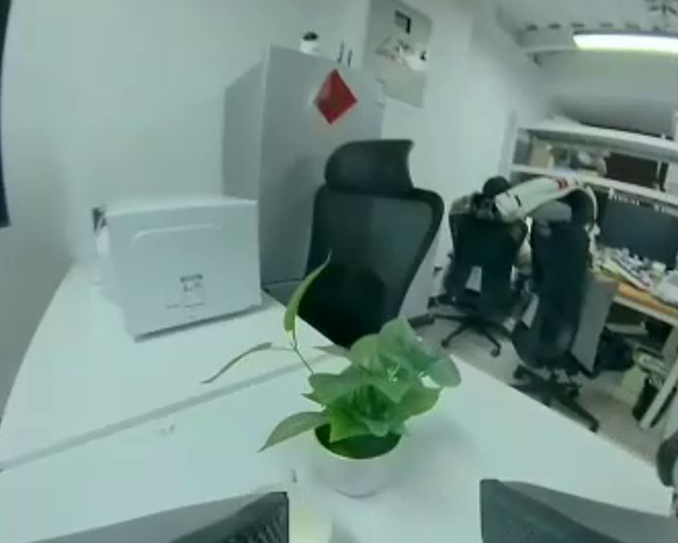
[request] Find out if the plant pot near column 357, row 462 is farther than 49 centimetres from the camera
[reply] No
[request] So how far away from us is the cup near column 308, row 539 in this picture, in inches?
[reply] Maybe 6.5 inches.
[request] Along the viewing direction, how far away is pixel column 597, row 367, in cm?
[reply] Close to 96.3 centimetres.
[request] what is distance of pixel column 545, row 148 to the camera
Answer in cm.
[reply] Depth: 239.9 centimetres.
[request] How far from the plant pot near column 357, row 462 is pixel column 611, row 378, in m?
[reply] Close to 2.368 metres.
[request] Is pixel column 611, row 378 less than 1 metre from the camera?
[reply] No
